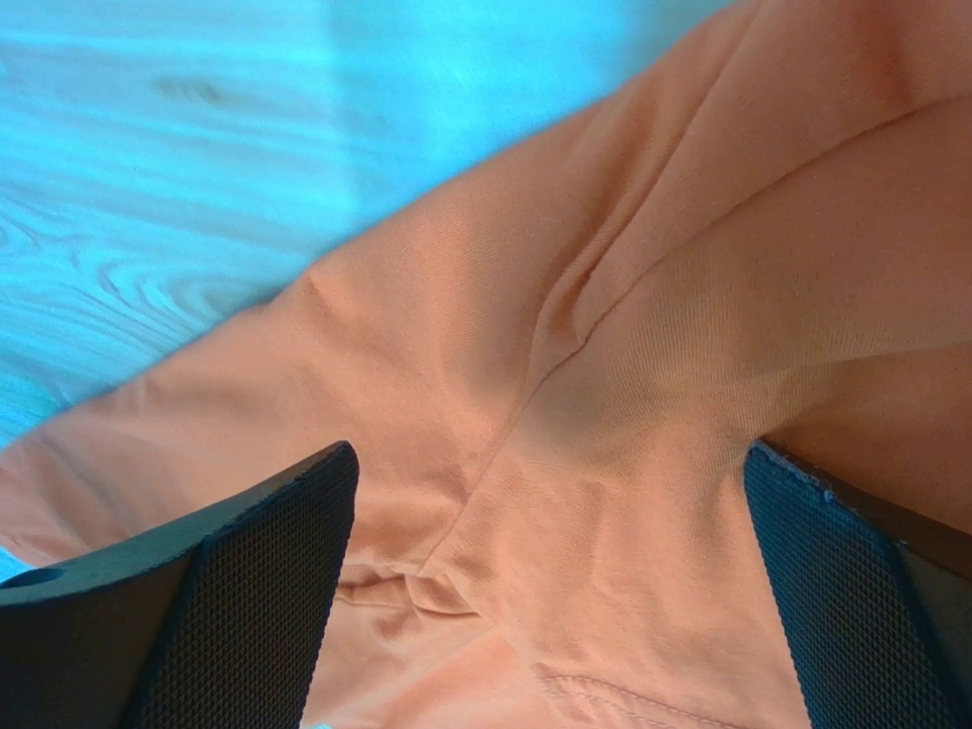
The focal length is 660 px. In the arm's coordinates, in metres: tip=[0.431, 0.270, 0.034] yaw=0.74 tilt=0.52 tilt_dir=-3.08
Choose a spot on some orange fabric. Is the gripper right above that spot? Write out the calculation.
Orange fabric: at (847, 249)
Spot straight below the gripper: (569, 417)
Gap right in the image ≈ 0.052 m
Gap up in the image ≈ 0.049 m
Image right, in the arm's axes = (cos(yaw), sin(yaw)) = (cos(0.74), sin(0.74)) = (0.738, 0.674)
Image up, in the arm's axes = (-sin(yaw), cos(yaw)) = (-0.674, 0.738)
Move = gap right * image right + gap up * image up = 0.052 * (0.738, 0.674) + 0.049 * (-0.674, 0.738) = (0.005, 0.071) m
Target = tip + move = (0.431, 0.270) + (0.005, 0.071) = (0.436, 0.341) m
Distance to move = sqrt(0.005^2 + 0.071^2) = 0.071 m
Lined up (within 0.02 m)? 0.071 >= 0.02, so no
